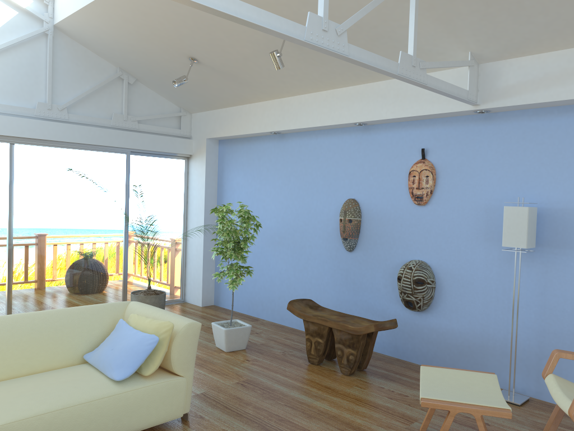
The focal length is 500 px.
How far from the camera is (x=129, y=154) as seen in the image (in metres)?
6.09

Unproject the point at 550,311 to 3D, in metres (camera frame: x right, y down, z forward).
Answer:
(1.96, 0.71, 3.70)

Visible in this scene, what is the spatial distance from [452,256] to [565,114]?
1.40m

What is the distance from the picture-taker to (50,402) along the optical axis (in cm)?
259

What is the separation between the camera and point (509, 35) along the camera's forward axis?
3.48 m

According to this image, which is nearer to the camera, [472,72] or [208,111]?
[472,72]

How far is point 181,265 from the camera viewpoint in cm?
677

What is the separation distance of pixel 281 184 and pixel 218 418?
3.04 m

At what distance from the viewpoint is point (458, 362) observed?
13.8 ft

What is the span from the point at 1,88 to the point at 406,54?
4.19 m

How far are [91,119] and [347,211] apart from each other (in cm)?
315

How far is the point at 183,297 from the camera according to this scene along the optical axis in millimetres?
6787

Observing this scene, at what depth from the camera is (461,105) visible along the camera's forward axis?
13.1ft

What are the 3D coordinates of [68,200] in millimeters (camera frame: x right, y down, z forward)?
(-2472, -168, 5614)

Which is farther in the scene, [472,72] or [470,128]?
[470,128]

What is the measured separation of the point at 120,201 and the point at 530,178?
450 cm

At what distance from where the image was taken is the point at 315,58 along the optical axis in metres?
4.50

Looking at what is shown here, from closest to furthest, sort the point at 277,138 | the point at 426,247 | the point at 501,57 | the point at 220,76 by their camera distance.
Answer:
1. the point at 501,57
2. the point at 426,247
3. the point at 220,76
4. the point at 277,138

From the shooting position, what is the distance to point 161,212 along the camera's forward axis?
6513mm

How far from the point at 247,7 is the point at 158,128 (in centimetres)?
437

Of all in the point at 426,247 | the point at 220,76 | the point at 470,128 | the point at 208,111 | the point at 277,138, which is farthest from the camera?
the point at 208,111

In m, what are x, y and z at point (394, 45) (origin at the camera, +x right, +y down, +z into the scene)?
(0.86, -1.36, 3.98)

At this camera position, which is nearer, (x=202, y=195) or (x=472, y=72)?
(x=472, y=72)
